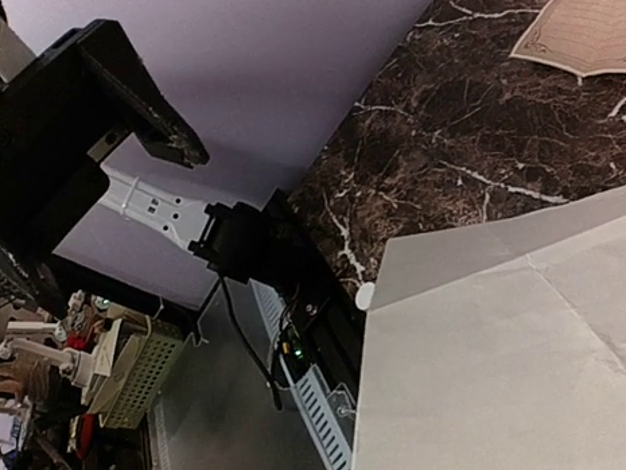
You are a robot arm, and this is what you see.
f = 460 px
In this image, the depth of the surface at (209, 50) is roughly 63.8 centimetres.
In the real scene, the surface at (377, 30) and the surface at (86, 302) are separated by 100.7 centimetres, point to point.
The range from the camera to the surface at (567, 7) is 41.0 centimetres.
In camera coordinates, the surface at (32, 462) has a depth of 271.5 centimetres.
